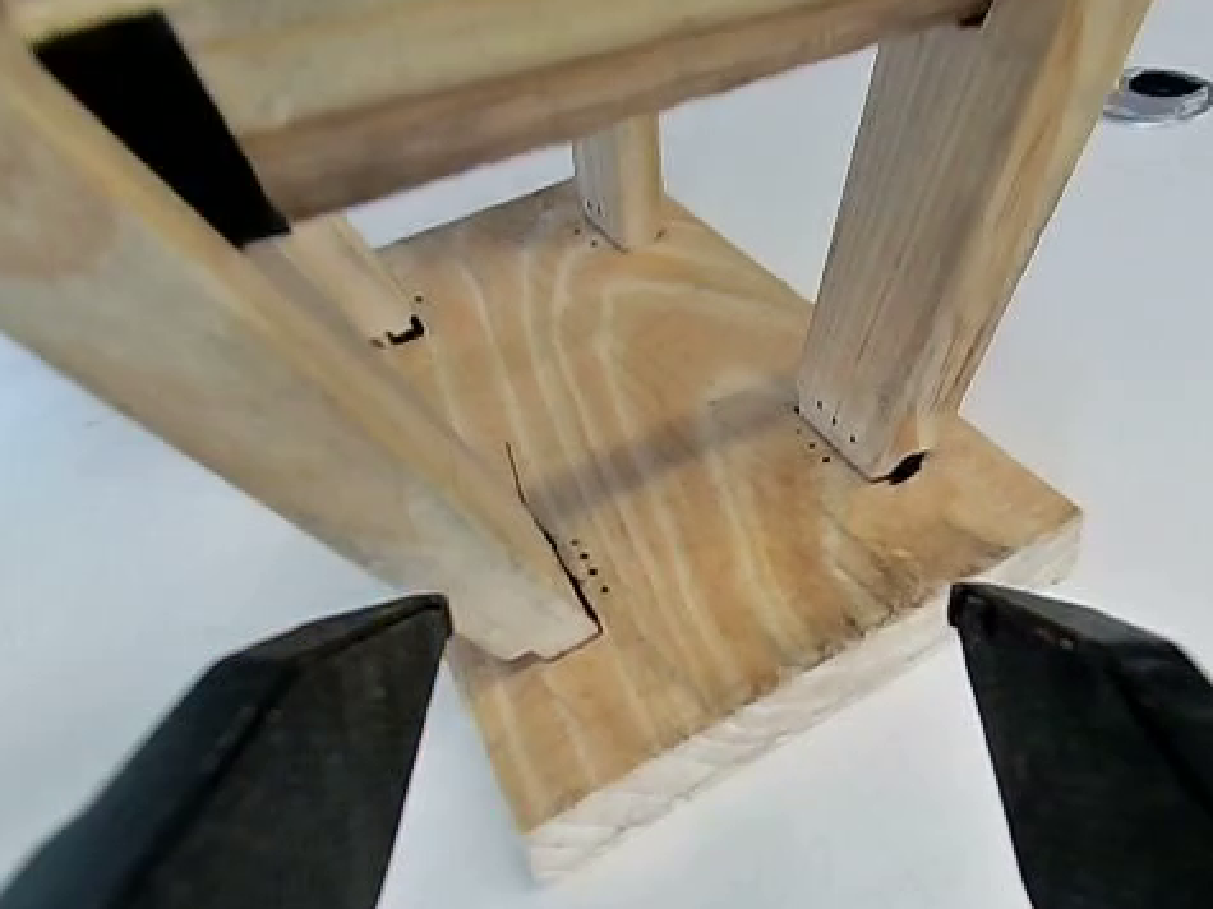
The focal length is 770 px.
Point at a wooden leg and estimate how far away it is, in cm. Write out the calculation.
Pixel: (976, 123)
Edge pixels: (872, 84), (1069, 177)
Apparent size = sqrt((1069 - 872)**2 + (177 - 84)**2) = 218 px
Actual size ~ 3.8 cm
Depth = focal length * actual size / apparent size = 770 * 3.8 / 218 = 13.4 cm
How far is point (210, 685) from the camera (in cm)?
6.7
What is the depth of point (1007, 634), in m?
0.089
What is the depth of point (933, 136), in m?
0.131
